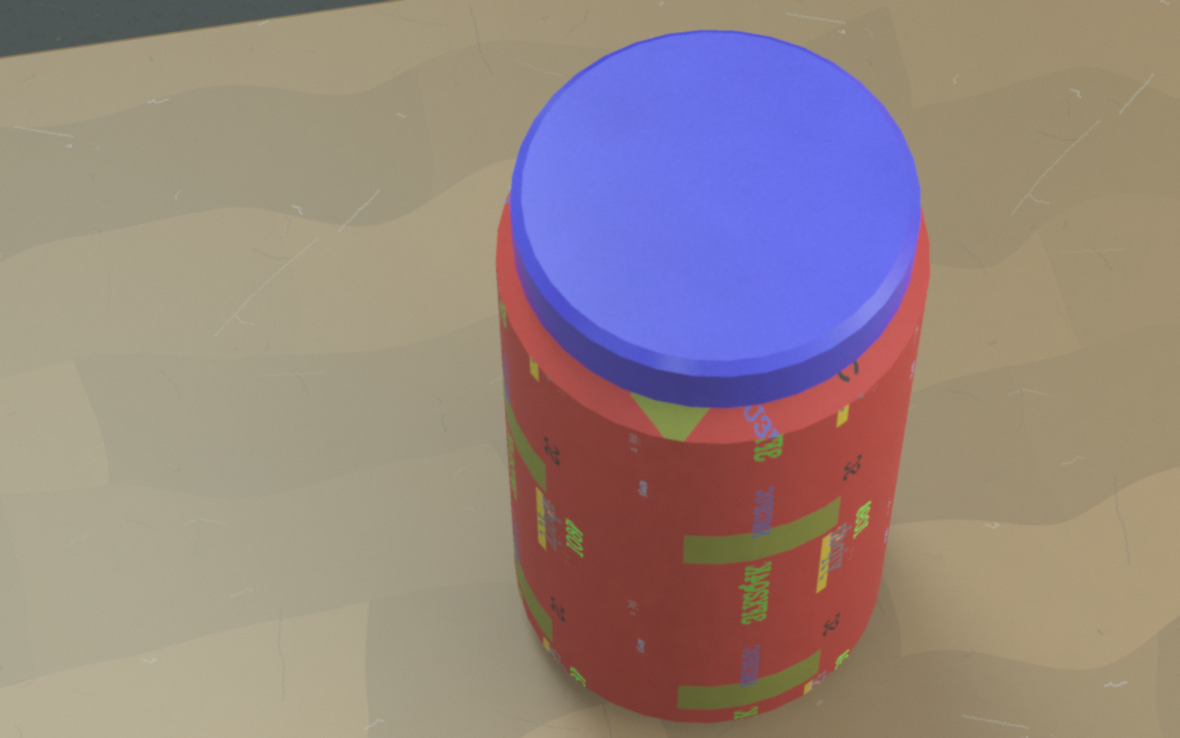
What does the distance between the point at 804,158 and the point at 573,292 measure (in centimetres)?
4.9

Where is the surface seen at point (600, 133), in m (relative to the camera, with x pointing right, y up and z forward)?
(0.002, 0.041, 0.568)

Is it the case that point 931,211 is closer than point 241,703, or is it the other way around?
point 241,703

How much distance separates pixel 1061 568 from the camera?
0.69 m

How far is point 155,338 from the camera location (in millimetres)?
719

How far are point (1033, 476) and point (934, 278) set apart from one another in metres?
0.05

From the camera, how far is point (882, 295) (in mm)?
552

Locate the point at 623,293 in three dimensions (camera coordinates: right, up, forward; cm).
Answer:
(0.6, 1.3, 55.2)

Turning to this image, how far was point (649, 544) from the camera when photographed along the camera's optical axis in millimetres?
598

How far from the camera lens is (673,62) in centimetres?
57.5

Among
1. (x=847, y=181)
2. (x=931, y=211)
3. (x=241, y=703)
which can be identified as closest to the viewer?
(x=847, y=181)

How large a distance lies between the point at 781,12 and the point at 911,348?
0.20m

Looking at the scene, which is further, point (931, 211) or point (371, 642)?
point (931, 211)

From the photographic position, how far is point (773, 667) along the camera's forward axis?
0.65 metres

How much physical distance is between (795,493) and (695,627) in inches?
2.12

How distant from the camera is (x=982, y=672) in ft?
2.22

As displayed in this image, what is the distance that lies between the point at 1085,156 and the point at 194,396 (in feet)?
0.69

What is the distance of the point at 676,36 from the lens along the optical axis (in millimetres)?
578

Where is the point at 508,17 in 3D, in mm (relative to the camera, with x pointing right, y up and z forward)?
(-19, 83, 761)

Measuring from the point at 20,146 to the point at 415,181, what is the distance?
0.300ft

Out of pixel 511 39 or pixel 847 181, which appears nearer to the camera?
pixel 847 181

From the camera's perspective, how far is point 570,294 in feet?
1.81

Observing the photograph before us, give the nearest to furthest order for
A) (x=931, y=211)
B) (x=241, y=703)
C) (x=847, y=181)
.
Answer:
(x=847, y=181), (x=241, y=703), (x=931, y=211)
